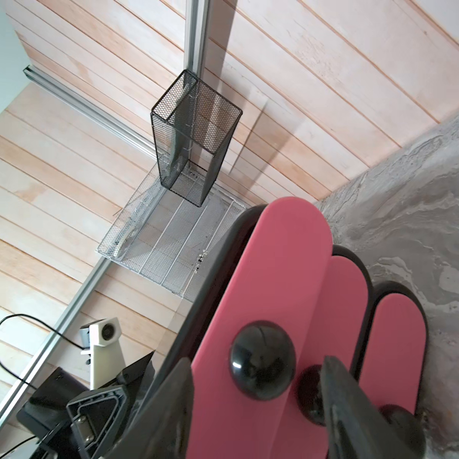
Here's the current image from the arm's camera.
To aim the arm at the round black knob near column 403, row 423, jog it 9 cm to the right and 9 cm down.
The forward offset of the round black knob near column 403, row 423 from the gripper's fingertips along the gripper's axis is 3 cm.
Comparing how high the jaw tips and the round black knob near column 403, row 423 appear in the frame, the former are higher.
